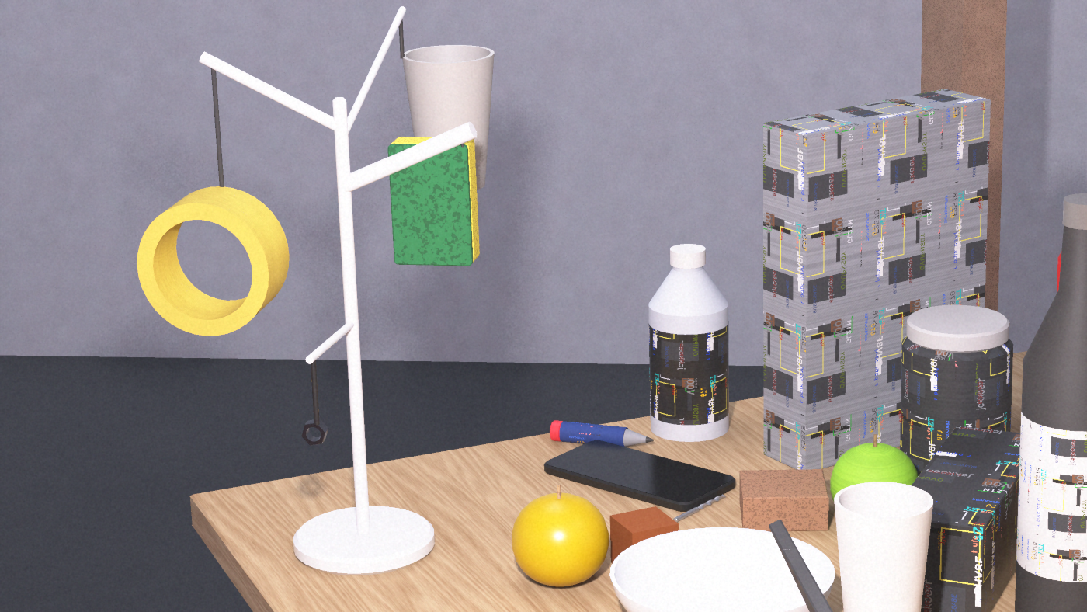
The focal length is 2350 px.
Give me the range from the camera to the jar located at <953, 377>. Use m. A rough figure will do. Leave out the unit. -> 1.8
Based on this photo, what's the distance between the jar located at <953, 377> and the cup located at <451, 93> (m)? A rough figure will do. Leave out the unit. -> 0.4
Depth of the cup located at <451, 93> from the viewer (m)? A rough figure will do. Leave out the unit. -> 1.9
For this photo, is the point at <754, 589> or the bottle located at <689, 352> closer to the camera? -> point at <754, 589>
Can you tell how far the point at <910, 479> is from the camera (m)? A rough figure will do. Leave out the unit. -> 1.8
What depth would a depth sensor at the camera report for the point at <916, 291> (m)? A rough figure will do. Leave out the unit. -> 1.9
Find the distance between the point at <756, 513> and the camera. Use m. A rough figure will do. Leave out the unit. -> 1.8
